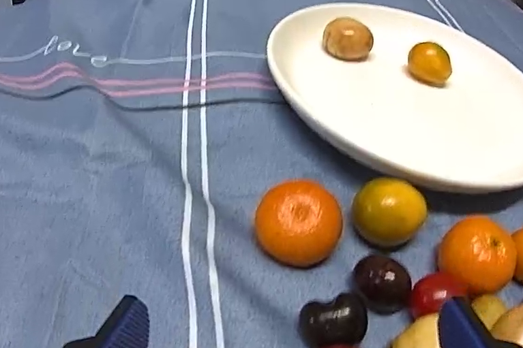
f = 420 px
> A card covers exactly one half of the image, left or right. Which half must it be if the part of the white oval plate at (487, 133) is hidden?
[1] right
[2] left
1
> If one sentence says the yellow round fruit at (388, 206) is not left of centre and another says the yellow round fruit at (388, 206) is not right of centre, which sentence is correct, the second or the first?
[1] the second
[2] the first
2
